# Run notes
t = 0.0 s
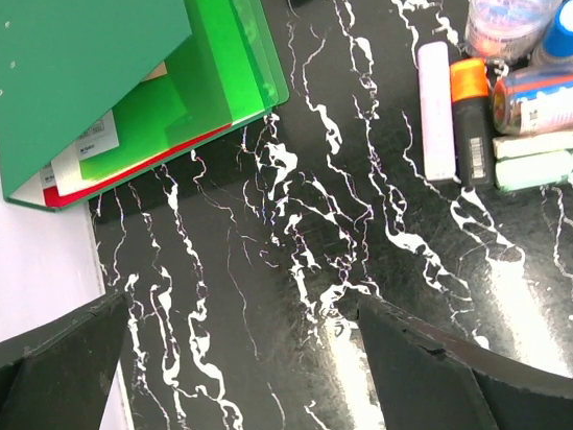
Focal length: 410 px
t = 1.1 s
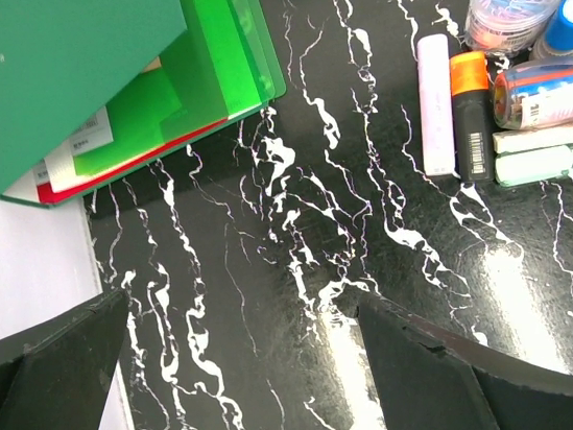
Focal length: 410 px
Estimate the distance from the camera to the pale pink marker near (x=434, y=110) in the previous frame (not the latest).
Measured from the camera, the pale pink marker near (x=434, y=110) in the previous frame (not the latest) is 0.340 meters away.
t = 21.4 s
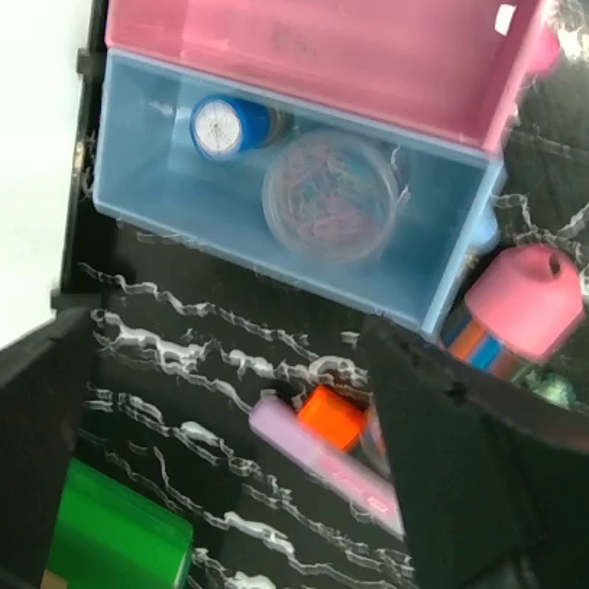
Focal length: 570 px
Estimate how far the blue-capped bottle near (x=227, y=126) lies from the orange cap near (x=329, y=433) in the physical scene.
The 3D distance between the orange cap near (x=329, y=433) and the blue-capped bottle near (x=227, y=126) comes to 0.191 meters.
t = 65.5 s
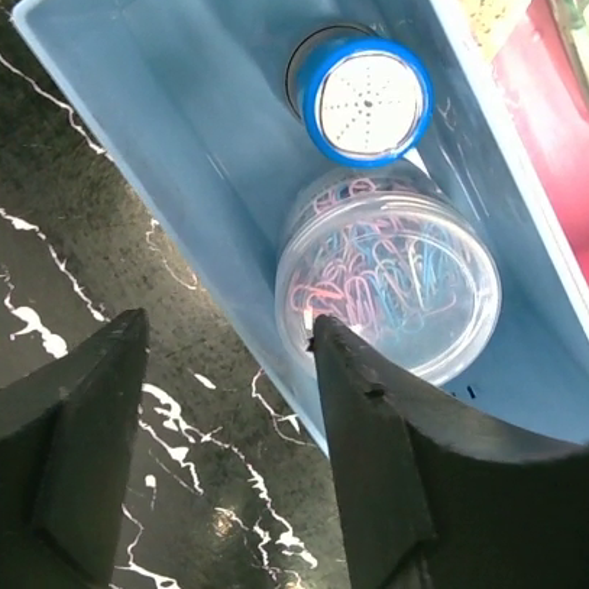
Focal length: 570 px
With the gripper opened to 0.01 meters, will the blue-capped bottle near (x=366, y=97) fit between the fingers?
No.
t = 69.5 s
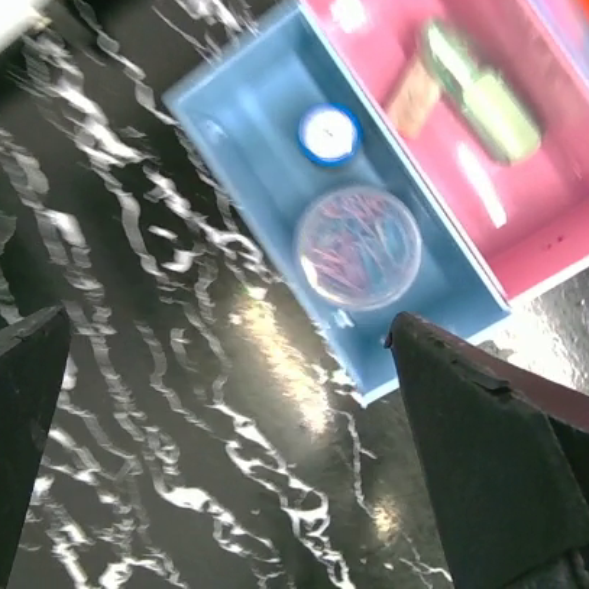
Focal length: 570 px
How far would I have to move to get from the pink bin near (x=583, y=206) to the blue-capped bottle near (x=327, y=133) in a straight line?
Measured point to point, the pink bin near (x=583, y=206) and the blue-capped bottle near (x=327, y=133) are 0.142 meters apart.
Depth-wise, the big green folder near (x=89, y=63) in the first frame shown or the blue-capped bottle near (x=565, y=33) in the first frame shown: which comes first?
The big green folder near (x=89, y=63) in the first frame shown and the blue-capped bottle near (x=565, y=33) in the first frame shown differ in depth, and the closer of them is the blue-capped bottle.
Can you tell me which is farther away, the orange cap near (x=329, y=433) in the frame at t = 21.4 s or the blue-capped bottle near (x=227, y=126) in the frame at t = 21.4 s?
Of the orange cap near (x=329, y=433) in the frame at t = 21.4 s and the blue-capped bottle near (x=227, y=126) in the frame at t = 21.4 s, the camera is farther from the orange cap.
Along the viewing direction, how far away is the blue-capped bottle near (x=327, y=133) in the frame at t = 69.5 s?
The scene depth at the blue-capped bottle near (x=327, y=133) in the frame at t = 69.5 s is 0.254 meters.
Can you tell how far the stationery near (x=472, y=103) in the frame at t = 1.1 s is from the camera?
Looking through the camera, the stationery near (x=472, y=103) in the frame at t = 1.1 s is about 0.326 meters away.
